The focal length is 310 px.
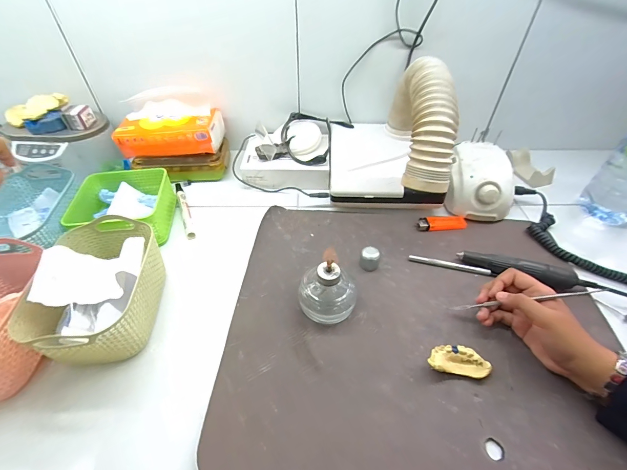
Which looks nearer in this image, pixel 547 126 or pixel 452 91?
pixel 452 91

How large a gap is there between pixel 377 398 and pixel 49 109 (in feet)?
2.318

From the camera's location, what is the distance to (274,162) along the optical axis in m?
0.588

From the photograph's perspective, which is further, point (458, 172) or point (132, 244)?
point (458, 172)

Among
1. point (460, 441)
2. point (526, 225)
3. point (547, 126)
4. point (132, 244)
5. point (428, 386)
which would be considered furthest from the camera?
point (547, 126)

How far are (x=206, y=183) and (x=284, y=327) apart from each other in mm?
348

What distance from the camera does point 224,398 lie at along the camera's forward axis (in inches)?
13.44

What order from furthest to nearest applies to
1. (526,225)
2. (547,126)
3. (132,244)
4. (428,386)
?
(547,126)
(526,225)
(132,244)
(428,386)

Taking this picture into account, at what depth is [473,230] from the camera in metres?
0.519

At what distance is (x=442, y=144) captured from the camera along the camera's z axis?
1.327 feet

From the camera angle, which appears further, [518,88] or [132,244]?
[518,88]

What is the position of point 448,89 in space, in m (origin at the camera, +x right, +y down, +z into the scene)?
(0.176, -0.189, 0.409)

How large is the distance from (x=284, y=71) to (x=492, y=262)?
53.0 centimetres

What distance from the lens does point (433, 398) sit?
0.345 meters

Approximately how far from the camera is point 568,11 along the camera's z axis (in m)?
0.601

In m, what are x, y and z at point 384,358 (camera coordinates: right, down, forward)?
(0.085, 0.147, 0.376)

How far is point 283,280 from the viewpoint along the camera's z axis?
1.496 feet

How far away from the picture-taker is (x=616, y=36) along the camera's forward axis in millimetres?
530

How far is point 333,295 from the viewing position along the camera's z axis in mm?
412

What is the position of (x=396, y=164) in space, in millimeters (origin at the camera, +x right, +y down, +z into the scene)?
(138, -119, 526)

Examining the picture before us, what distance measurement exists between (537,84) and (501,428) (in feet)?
2.343

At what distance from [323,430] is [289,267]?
218 millimetres

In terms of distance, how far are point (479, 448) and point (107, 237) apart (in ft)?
1.673
